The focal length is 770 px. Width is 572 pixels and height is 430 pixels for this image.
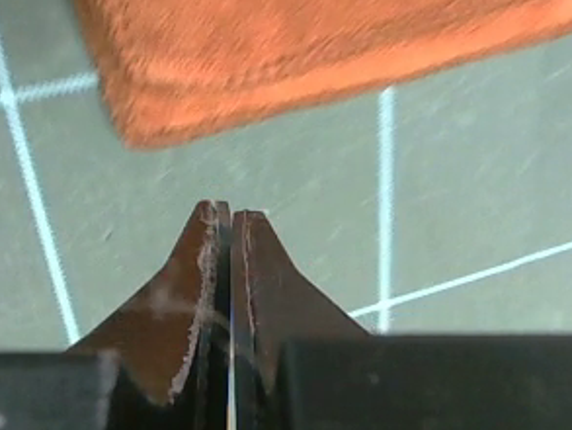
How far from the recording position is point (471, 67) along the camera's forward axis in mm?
232

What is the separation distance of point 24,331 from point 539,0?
0.179m

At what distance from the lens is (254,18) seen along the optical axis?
0.189 meters

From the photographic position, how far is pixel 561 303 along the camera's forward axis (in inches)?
12.32

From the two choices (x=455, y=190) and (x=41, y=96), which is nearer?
(x=41, y=96)

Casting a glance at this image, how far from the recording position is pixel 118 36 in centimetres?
18.0

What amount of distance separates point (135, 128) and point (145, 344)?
0.411ft

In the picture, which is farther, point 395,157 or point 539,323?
point 539,323

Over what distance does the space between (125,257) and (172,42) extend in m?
0.071

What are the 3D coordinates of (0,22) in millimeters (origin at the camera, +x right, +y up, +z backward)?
(-68, 45, -175)

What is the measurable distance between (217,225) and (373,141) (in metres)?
0.112

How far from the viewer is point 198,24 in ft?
0.607

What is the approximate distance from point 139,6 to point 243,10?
0.026m

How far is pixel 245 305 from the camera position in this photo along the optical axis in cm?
9.6

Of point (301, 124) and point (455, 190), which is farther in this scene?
point (455, 190)

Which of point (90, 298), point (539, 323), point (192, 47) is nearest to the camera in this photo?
point (192, 47)

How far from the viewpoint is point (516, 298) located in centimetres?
30.1

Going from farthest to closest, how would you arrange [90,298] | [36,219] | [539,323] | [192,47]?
[539,323], [90,298], [36,219], [192,47]

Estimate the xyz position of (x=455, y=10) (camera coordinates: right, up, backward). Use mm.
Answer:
(47, 56, -209)

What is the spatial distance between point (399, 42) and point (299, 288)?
12.5 cm

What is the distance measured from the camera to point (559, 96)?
0.251 metres

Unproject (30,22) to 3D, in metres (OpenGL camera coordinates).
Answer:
(-0.061, 0.046, -0.177)

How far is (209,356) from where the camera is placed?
79 millimetres
